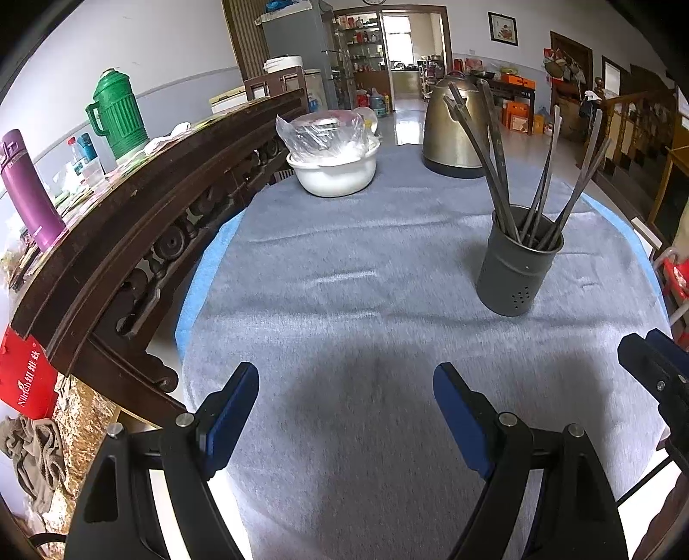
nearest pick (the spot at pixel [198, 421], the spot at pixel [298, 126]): The spot at pixel [198, 421]
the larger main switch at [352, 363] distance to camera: Can't see any larger main switch
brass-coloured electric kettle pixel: [454, 125]
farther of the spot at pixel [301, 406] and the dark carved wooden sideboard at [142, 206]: The dark carved wooden sideboard at [142, 206]
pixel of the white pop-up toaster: Not in view
